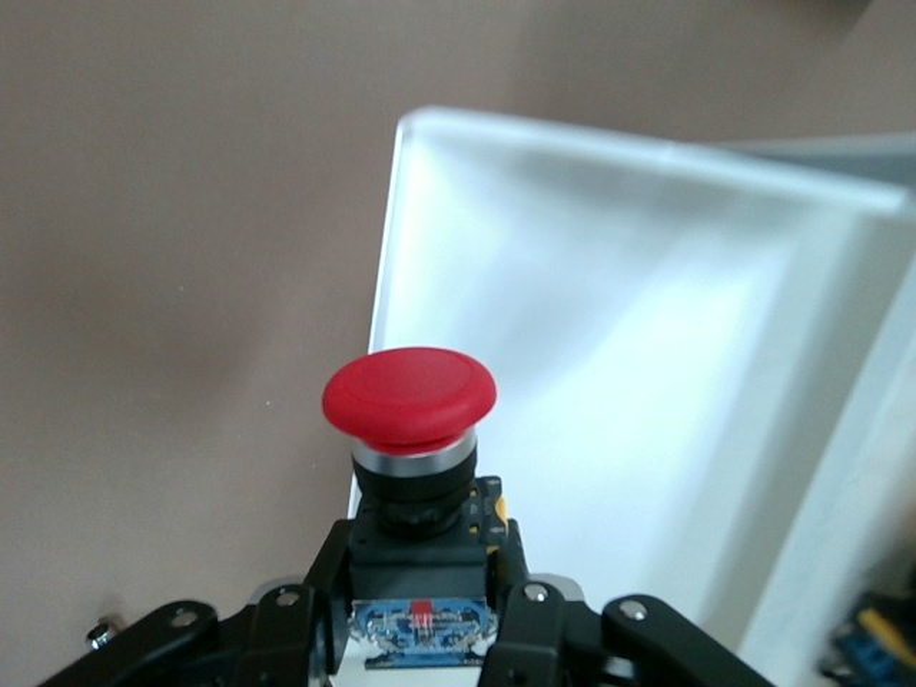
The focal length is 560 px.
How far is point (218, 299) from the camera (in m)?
0.361
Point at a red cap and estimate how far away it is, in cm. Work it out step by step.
Position in the image: (408, 401)
Opposite edges: (322, 401), (494, 401)
Size in the image = 494 − 322 = 172 px
Actual size ≈ 3.9 cm
Depth = focal length × actual size / size in the image = 560 × 3.9 / 172 = 12.7 cm
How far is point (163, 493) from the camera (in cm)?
41.1
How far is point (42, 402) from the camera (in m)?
0.378
